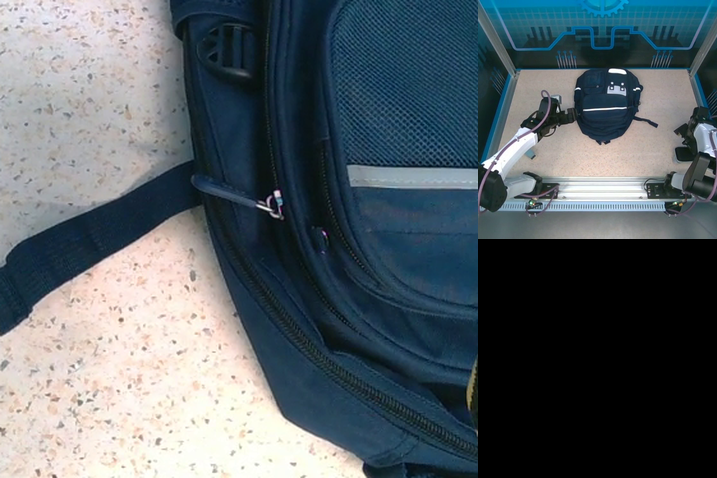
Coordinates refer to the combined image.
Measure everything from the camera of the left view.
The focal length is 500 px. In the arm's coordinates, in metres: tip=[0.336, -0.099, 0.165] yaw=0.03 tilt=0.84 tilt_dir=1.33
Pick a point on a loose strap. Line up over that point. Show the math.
Loose strap: pixel (82, 253)
Going straight down, the gripper lands at: (128, 365)
Gap right in the picture ~ -0.026 m
Gap up in the picture ~ 0.048 m
Picture right, in the arm's axes = (cos(yaw), sin(yaw)) = (cos(0.03), sin(0.03)) = (1.000, 0.030)
Picture up, in the arm's axes = (-sin(yaw), cos(yaw)) = (-0.030, 1.000)
Move = gap right * picture right + gap up * picture up = -0.026 * (1.000, 0.030) + 0.048 * (-0.030, 1.000) = (-0.027, 0.047) m
Goal = tip + move = (0.336, -0.099) + (-0.027, 0.047) = (0.309, -0.052) m
Distance to move = sqrt((-0.027)**2 + 0.047**2) = 0.054 m
Lined up already (within 0.02 m)? 0.054 >= 0.02, so no
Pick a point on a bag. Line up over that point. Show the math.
Bag: pixel (446, 141)
Going straight down, the gripper lands at: (128, 365)
Gap right in the picture ~ 0.124 m
Gap up in the picture ~ 0.094 m
Picture right, in the arm's axes = (cos(yaw), sin(yaw)) = (cos(0.03), sin(0.03)) = (1.000, 0.030)
Picture up, in the arm's axes = (-sin(yaw), cos(yaw)) = (-0.030, 1.000)
Move = gap right * picture right + gap up * picture up = 0.124 * (1.000, 0.030) + 0.094 * (-0.030, 1.000) = (0.121, 0.098) m
Goal = tip + move = (0.336, -0.099) + (0.121, 0.098) = (0.457, -0.001) m
Distance to move = sqrt(0.121**2 + 0.098**2) = 0.156 m
Lined up already (within 0.02 m)? 0.156 >= 0.02, so no
